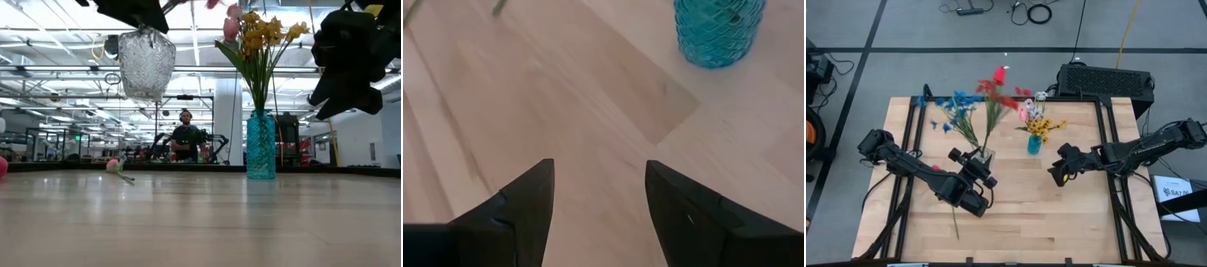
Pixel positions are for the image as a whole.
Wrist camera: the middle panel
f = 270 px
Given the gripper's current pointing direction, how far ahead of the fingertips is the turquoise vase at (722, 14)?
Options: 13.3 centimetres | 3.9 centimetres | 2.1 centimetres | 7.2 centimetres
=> 7.2 centimetres
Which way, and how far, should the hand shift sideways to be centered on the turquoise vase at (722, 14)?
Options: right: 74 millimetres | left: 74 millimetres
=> right: 74 millimetres
